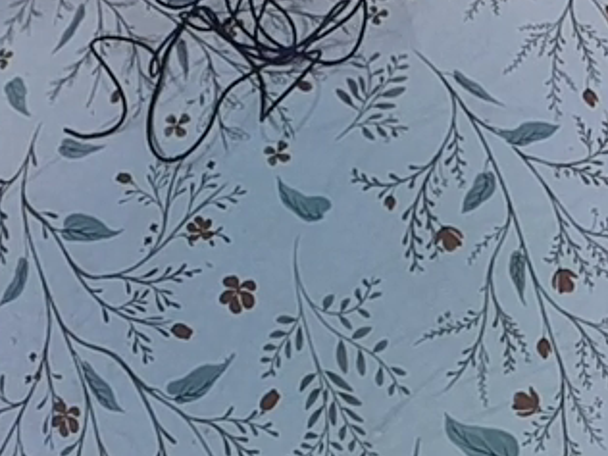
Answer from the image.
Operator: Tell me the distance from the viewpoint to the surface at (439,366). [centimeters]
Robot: around 25.8 cm
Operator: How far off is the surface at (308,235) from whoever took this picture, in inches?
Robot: around 11.3 in
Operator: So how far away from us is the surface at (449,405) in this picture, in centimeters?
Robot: around 25.2 cm
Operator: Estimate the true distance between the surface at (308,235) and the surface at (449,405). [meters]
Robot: around 0.094 m
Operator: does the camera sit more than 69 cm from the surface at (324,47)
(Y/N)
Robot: N
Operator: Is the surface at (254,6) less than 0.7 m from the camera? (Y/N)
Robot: Y
